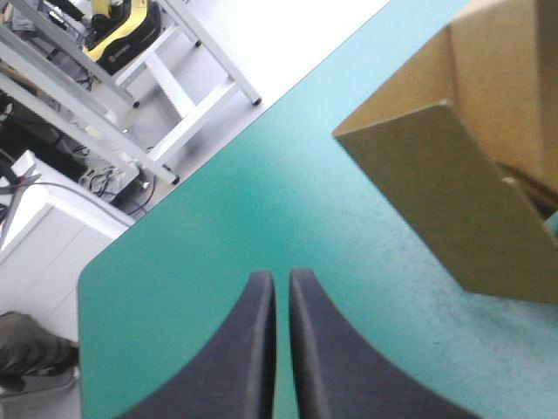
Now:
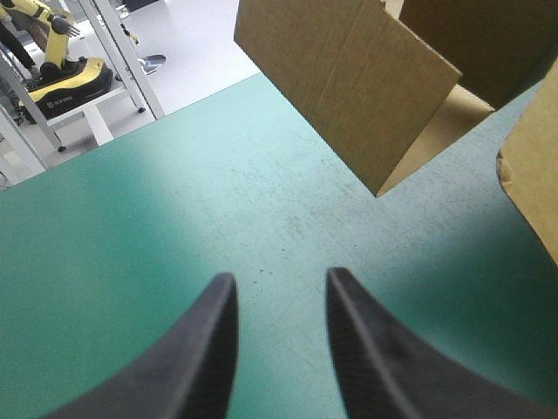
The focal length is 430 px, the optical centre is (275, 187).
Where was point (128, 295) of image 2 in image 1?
hidden
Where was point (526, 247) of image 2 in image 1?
out of view
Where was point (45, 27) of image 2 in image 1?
out of view
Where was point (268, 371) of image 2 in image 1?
out of view
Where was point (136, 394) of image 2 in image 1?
on the gripper
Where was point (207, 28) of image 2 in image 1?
out of view
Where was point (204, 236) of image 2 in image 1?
hidden
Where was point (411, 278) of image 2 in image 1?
out of view
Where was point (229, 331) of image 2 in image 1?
on the gripper
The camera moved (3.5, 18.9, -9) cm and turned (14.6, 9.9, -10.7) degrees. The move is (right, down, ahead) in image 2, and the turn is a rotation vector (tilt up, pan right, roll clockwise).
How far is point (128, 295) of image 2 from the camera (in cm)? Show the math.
Match in image 1: hidden, so can't triangulate
Depth ≈ 45.2 cm
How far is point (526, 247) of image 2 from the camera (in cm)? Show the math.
Match in image 1: out of view, so can't triangulate
Depth ≈ 37.6 cm
